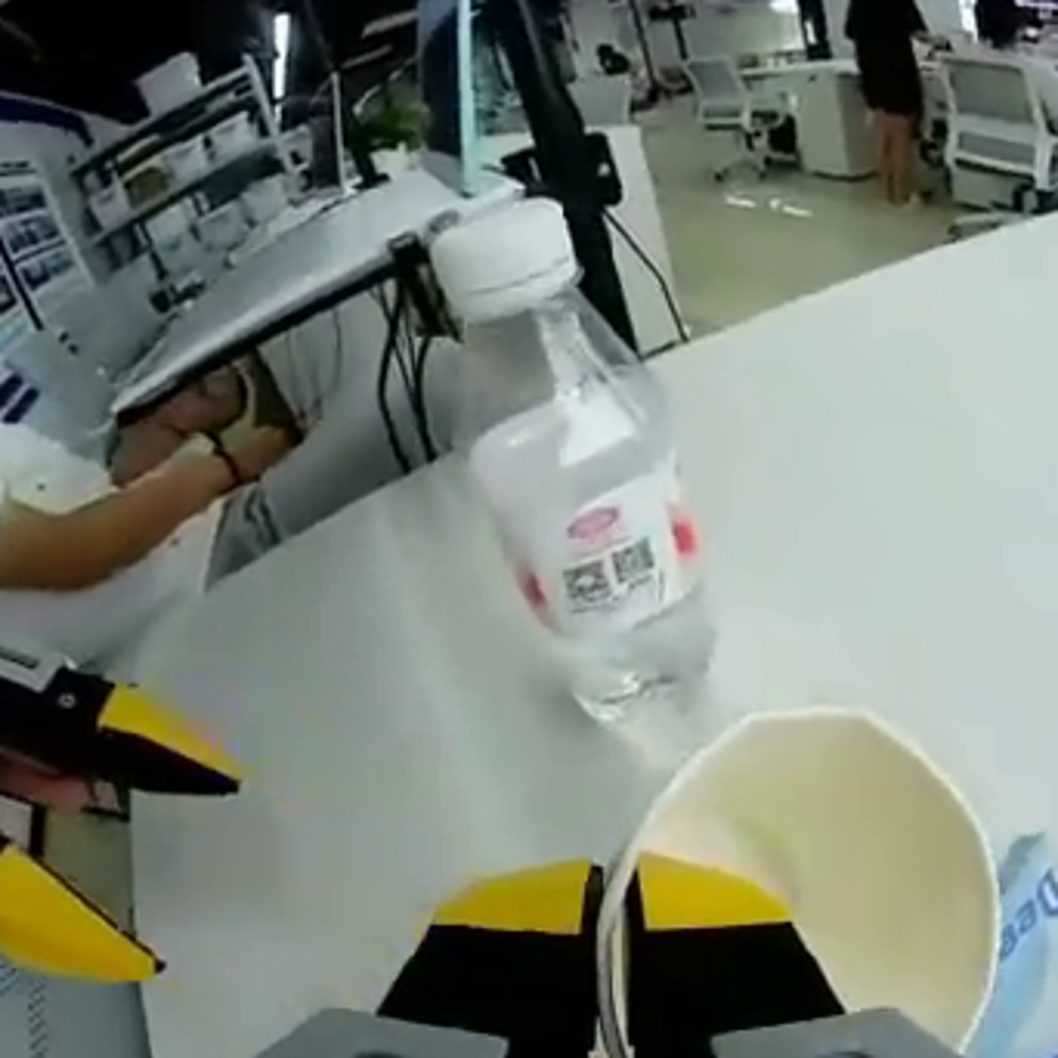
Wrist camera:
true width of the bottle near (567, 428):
2.0 in
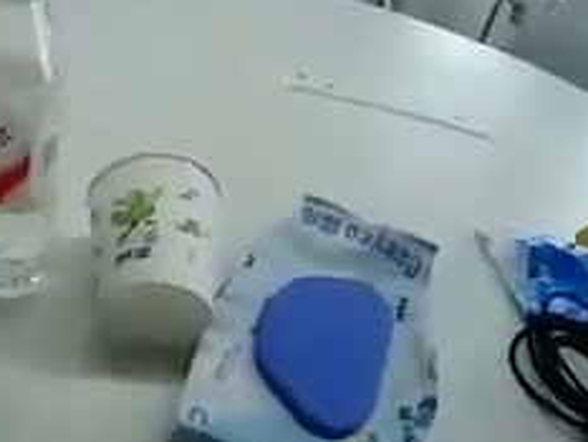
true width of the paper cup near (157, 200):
2.2 in
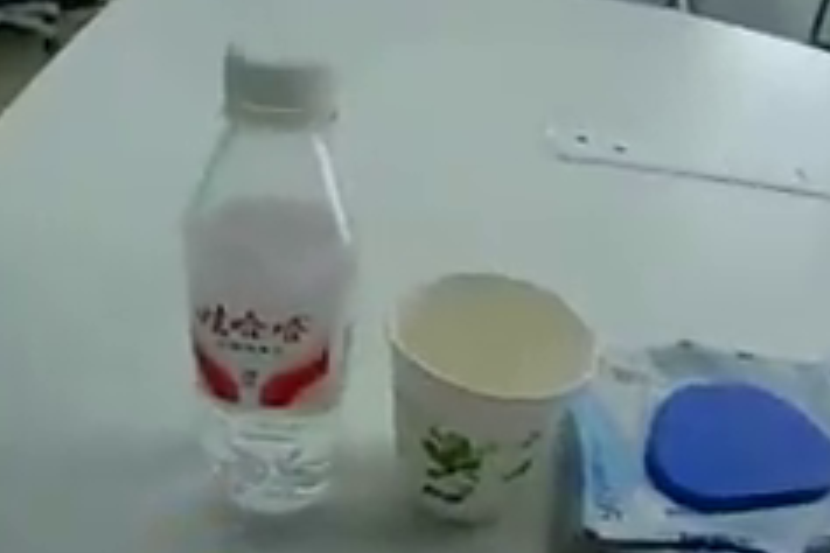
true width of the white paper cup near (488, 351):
2.4 in
